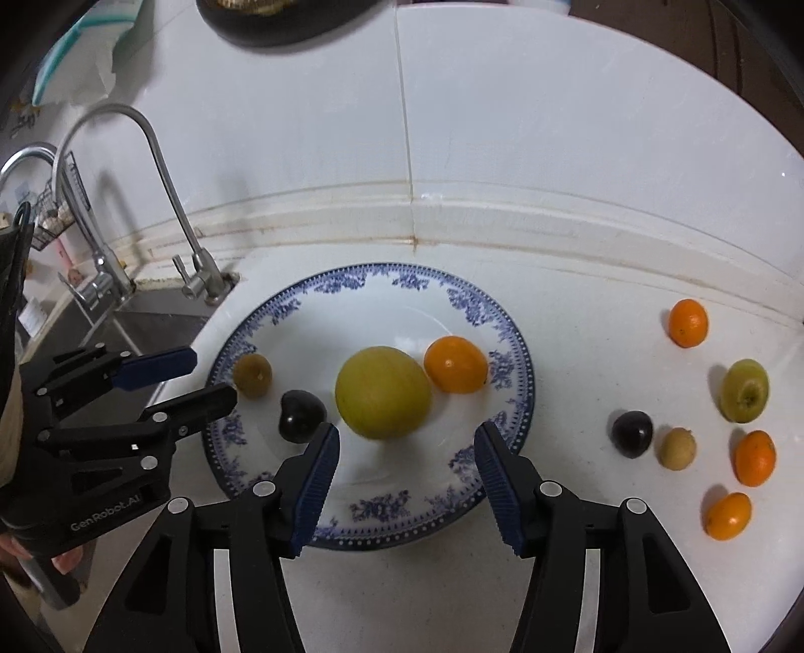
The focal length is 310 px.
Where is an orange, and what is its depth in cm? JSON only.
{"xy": [456, 363], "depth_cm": 16.8}
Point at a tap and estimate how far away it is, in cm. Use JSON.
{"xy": [174, 199], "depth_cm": 21.7}
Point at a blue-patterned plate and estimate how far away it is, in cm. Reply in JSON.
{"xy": [453, 453], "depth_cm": 15.2}
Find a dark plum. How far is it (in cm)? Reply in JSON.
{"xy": [301, 415], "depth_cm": 15.6}
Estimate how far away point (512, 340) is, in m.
0.193
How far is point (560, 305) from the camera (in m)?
0.232
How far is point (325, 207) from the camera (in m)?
0.299
